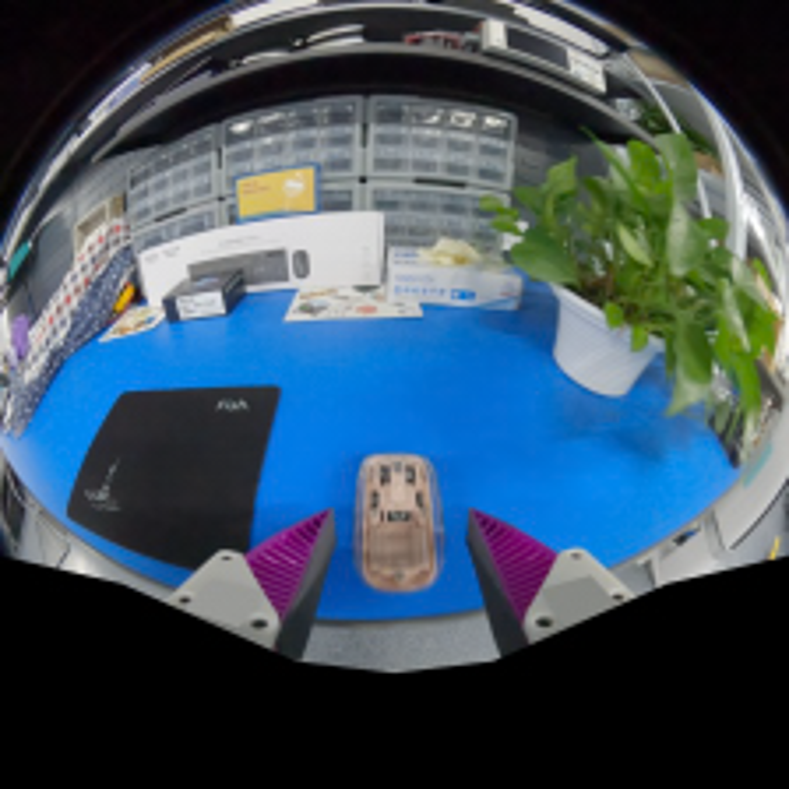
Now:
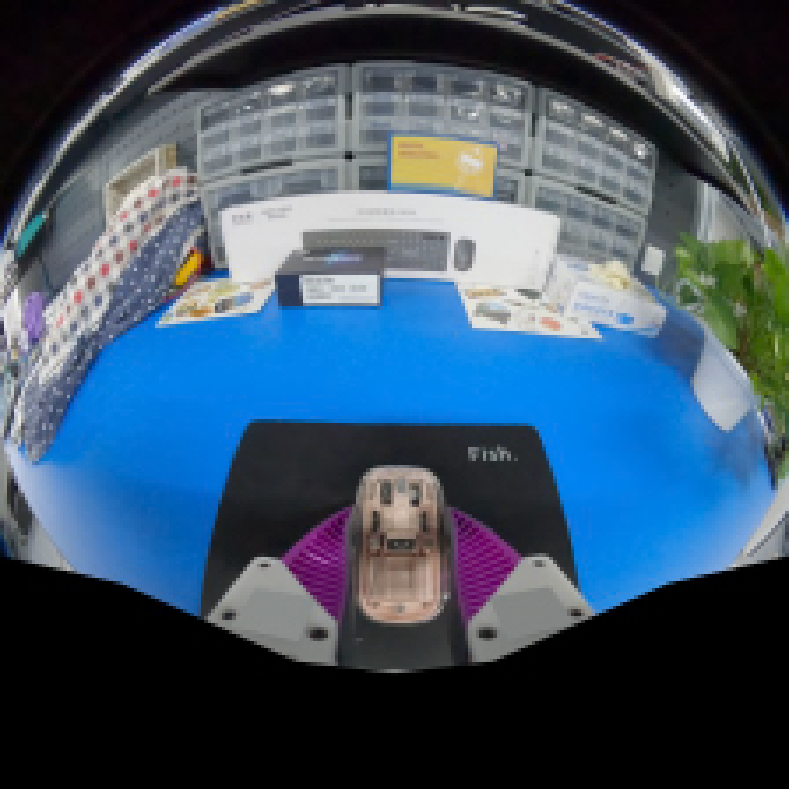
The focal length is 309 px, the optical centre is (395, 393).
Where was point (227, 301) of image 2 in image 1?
[142, 321]
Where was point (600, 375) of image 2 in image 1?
[391, 345]
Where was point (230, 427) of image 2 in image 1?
[114, 398]
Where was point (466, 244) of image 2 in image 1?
[301, 255]
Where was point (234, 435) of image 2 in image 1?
[114, 401]
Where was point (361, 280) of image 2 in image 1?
[211, 296]
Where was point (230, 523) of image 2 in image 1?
[97, 444]
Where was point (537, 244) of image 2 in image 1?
[364, 242]
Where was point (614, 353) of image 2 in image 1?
[430, 327]
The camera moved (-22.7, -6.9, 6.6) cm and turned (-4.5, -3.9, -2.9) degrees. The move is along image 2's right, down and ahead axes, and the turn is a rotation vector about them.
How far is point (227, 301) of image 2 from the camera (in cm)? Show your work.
Same point in image 1: (142, 321)
Lens distortion: too large to triangulate
Estimated depth ≈ 42.5 cm
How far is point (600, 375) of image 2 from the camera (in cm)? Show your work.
Same point in image 1: (391, 345)
Lens distortion: too large to triangulate
Estimated depth ≈ 31.8 cm
